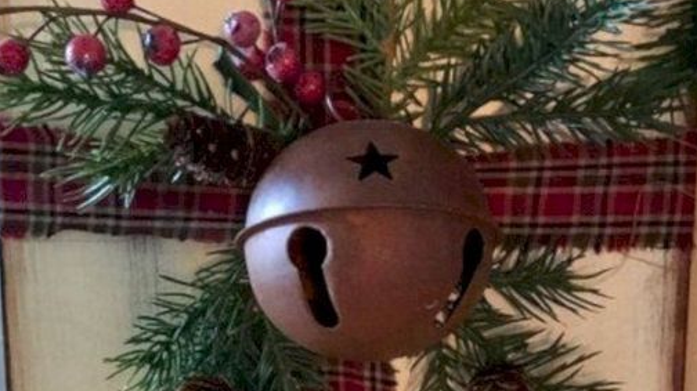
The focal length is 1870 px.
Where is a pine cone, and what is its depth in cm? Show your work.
Location: (219, 149)
Opposite edges: (166, 137), (270, 160)
Size in pixels = √((270 − 166)² + (160 − 137)²) = 107 px
True size ≈ 3.9 cm
Distance = focal length × true size ÷ size in pixels = 1870 × 3.9 ÷ 107 = 68.2 cm
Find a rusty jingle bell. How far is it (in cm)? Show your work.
Location: (367, 241)
Opposite edges: (248, 263), (488, 216)
Size in pixels = √((488 − 248)² + (263 − 216)²) = 245 px
True size ≈ 8.5 cm
Distance = focal length × true size ÷ size in pixels = 1870 × 8.5 ÷ 245 = 64.9 cm
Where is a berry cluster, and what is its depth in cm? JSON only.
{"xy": [237, 24], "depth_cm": 69.4}
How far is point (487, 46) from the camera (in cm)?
72.1
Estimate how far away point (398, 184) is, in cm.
64.3
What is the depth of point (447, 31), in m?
0.709
